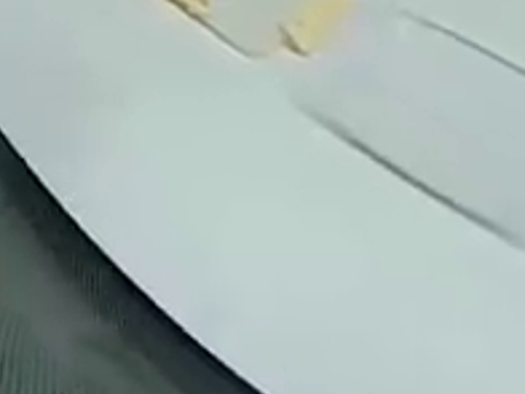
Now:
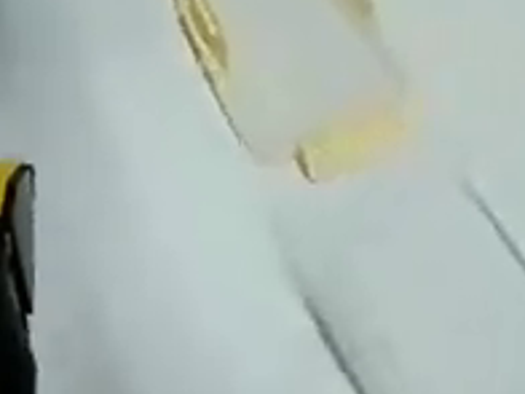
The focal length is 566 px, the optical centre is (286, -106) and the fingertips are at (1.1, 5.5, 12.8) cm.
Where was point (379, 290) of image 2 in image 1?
[379, 103]
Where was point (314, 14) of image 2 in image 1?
out of view
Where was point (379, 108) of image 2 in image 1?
out of view
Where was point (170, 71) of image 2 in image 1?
[165, 25]
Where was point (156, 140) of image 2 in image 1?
[177, 72]
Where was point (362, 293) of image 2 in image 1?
[366, 109]
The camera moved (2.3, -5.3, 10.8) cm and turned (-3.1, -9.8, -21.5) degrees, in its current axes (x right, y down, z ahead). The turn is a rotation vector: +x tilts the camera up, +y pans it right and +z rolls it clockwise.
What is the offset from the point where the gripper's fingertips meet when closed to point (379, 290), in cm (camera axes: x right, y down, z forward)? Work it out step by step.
Same point in image 1: (379, 103)
Lens distortion: too large to triangulate
Depth ≈ 22.3 cm
Right of the camera ≈ 4.5 cm
Down from the camera ≈ 19.2 cm
From the fingertips = (right, down, depth) - fingertips = (4.5, 19.2, 22.3) - (1.1, 5.5, 12.8) = (3.4, 13.7, 9.5) cm
Would the fingertips close on that exact spot? no
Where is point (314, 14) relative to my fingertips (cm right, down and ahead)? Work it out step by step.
Same point in image 1: out of view, so can't triangulate
Depth ≈ 35.6 cm
Right of the camera ≈ 1.8 cm
Down from the camera ≈ 7.7 cm
From the fingertips = (right, down, depth) - fingertips = (1.8, 7.7, 35.6) - (1.1, 5.5, 12.8) = (0.7, 2.2, 22.8) cm
Would the fingertips close on that exact spot? no
